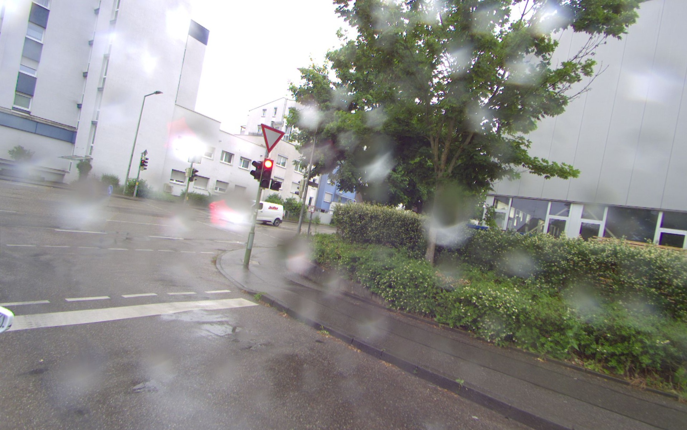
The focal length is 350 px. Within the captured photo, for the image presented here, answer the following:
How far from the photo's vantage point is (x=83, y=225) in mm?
13450

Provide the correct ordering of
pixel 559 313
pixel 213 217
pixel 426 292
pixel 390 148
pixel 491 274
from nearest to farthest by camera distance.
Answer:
pixel 559 313 < pixel 426 292 < pixel 491 274 < pixel 390 148 < pixel 213 217

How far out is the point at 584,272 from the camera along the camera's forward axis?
20.9 ft

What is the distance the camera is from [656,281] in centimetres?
557

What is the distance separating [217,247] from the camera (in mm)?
14533

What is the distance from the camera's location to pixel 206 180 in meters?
38.6

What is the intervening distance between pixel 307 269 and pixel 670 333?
717cm

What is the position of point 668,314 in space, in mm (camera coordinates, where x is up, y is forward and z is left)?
(-1313, 5392, -4935)

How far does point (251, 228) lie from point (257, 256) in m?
13.7

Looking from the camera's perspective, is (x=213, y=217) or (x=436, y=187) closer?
(x=436, y=187)

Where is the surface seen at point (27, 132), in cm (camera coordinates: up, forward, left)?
(735, 2944, 2645)

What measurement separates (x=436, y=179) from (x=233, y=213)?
76.6ft

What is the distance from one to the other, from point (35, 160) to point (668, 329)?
40523 mm

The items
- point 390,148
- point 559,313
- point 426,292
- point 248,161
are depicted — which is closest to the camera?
point 559,313

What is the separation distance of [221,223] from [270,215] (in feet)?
21.3

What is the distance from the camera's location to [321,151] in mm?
16522

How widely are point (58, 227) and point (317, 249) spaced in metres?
9.52

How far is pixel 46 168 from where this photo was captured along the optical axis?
101ft

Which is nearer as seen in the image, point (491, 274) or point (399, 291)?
point (399, 291)

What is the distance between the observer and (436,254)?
29.2ft

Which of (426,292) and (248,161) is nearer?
(426,292)

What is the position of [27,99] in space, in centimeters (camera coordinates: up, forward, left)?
(1002, 2928, 2631)

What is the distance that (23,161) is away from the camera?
29.5 meters
